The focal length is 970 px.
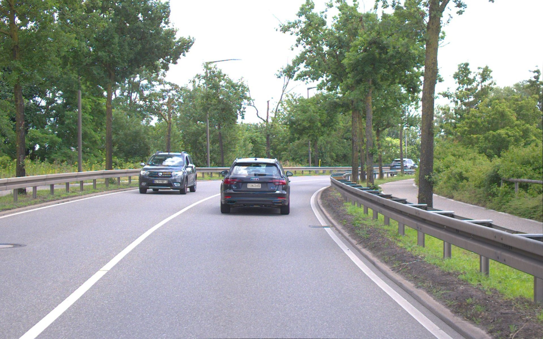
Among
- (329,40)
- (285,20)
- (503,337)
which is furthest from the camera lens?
(285,20)

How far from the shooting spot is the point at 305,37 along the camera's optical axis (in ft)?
128

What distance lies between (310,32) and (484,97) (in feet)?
50.2

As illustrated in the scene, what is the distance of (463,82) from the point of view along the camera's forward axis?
171ft

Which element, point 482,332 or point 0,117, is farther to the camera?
point 0,117

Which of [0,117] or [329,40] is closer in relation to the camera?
[329,40]

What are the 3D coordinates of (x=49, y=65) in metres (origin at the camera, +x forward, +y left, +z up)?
(30.10, 6.83, 3.09)

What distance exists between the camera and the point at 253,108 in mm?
67869

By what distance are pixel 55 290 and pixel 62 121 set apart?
2502 inches

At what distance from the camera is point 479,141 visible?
45.1 m

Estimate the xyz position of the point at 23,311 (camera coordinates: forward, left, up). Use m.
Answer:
(9.47, 2.40, -1.41)

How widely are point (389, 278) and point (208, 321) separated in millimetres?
3996

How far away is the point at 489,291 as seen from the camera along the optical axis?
1003 centimetres

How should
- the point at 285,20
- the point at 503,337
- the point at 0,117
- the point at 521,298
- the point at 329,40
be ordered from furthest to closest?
the point at 0,117, the point at 285,20, the point at 329,40, the point at 521,298, the point at 503,337

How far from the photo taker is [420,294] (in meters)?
10.6

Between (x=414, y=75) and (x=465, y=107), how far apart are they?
65.0 feet

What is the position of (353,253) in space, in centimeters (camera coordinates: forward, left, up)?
(1557, -135, -140)

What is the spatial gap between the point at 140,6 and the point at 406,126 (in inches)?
994

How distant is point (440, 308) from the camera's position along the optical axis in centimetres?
964

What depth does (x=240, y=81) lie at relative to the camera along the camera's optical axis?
6646 cm

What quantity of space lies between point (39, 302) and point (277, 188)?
1390 centimetres

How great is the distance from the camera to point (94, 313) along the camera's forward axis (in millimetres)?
9335

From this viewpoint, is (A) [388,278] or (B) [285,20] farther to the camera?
(B) [285,20]
